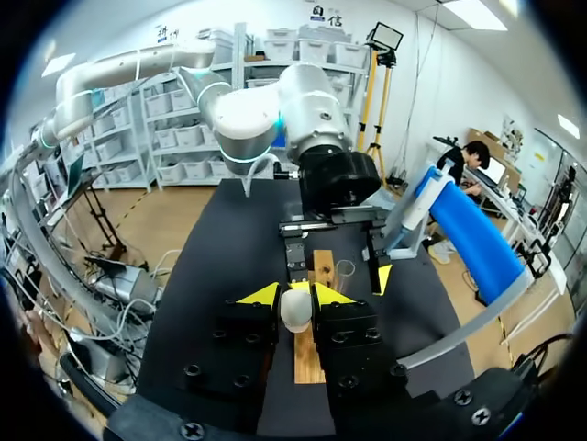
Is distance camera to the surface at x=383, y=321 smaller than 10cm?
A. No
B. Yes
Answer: A.
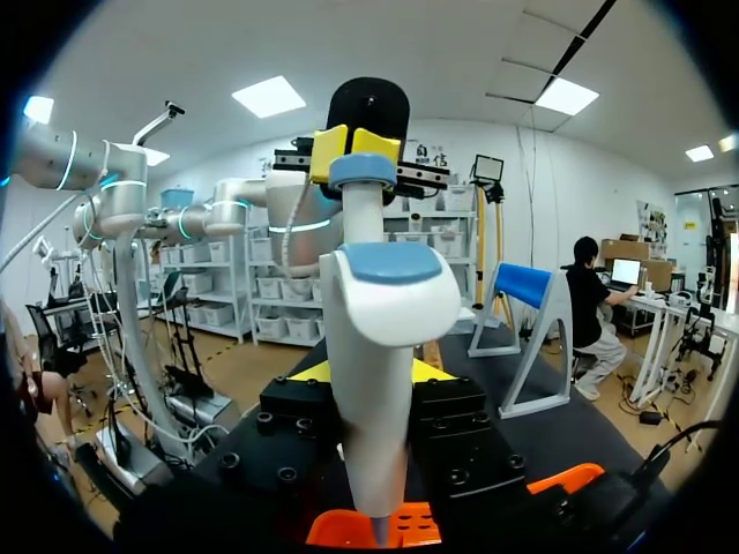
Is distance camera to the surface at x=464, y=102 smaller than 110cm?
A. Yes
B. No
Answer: B.
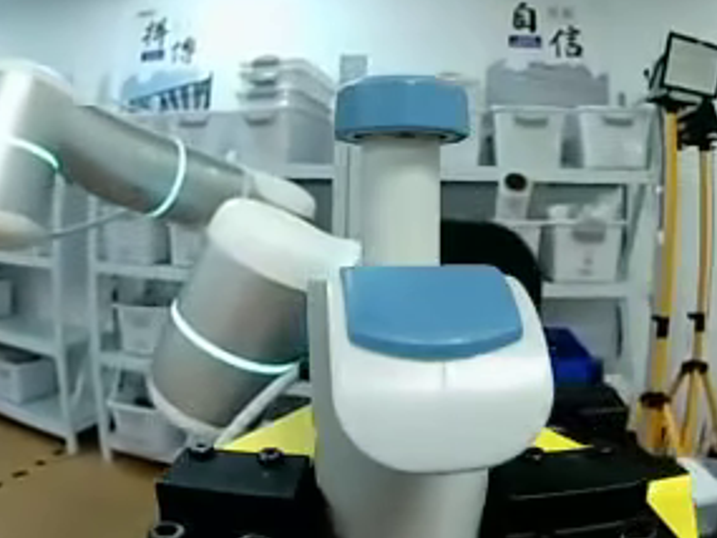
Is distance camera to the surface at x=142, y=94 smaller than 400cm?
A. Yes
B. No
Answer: A.
